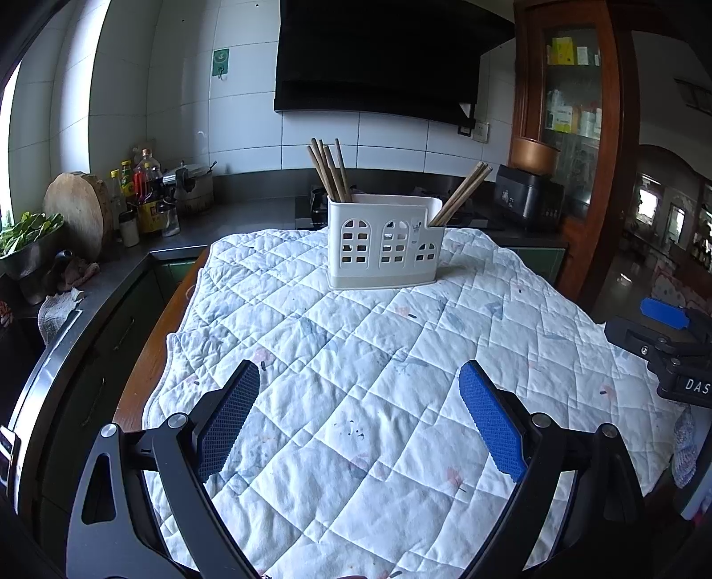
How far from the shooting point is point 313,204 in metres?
0.861

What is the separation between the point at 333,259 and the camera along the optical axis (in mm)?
421

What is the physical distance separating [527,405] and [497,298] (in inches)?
9.30

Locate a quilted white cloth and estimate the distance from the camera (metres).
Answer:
(356,379), 0.287 metres

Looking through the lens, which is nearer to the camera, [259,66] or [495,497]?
[495,497]

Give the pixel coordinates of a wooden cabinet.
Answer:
(574,134)

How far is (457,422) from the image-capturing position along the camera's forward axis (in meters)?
0.238

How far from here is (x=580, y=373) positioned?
283 mm

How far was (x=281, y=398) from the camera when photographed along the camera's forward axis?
0.257 m

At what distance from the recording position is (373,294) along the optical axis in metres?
0.433

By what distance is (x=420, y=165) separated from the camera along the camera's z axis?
117.8cm

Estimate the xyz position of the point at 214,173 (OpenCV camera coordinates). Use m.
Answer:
(-0.626, -0.494, 0.993)

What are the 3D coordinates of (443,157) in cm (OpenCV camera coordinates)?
(40.4, -62.7, 117.3)

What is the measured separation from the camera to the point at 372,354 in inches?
12.62

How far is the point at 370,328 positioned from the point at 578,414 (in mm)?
302

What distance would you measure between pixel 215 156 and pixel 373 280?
3.229ft

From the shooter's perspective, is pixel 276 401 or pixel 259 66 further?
pixel 259 66

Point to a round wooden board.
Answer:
(80,214)

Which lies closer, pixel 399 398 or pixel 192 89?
pixel 399 398

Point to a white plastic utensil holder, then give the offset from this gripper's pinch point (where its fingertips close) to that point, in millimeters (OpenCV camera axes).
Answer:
(385, 241), offset (40, -106, 281)

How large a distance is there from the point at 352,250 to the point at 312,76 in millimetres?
863
